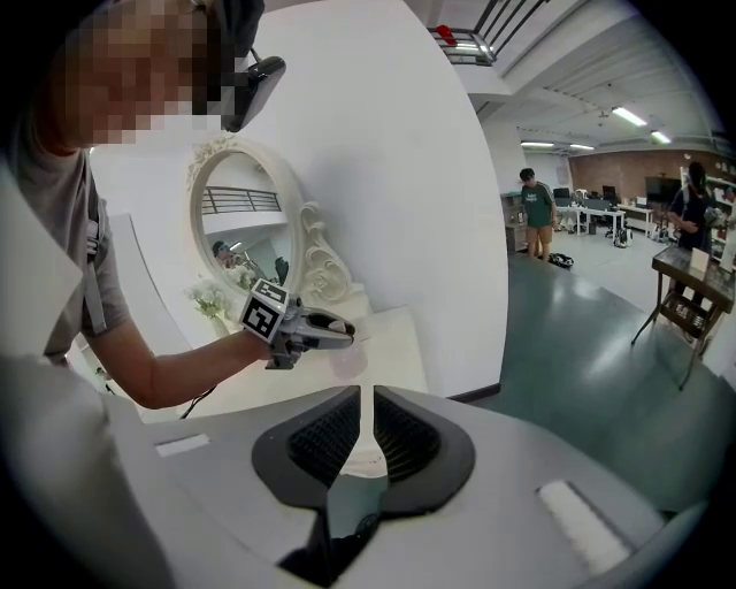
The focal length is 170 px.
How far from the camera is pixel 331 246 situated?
0.57 m

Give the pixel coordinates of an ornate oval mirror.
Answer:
[248, 219]

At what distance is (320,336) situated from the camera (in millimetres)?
289

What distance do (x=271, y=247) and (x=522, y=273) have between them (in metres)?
3.12

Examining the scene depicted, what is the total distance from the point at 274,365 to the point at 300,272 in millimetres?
362

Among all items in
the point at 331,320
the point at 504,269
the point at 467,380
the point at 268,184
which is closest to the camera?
the point at 331,320

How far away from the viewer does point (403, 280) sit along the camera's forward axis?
0.61 metres

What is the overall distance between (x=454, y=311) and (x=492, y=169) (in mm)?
535

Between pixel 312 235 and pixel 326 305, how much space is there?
0.26m

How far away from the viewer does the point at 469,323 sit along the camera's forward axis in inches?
26.32

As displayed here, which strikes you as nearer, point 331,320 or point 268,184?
point 331,320

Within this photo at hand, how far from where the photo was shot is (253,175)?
1.533ft

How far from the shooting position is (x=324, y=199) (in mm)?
507

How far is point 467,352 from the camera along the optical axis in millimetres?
733

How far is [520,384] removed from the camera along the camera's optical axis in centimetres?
91.3

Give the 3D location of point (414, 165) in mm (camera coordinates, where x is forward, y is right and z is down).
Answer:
(452, 141, -403)

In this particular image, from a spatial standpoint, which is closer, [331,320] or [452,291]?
[331,320]

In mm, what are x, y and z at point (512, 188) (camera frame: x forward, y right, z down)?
(2431, 2739, -2060)
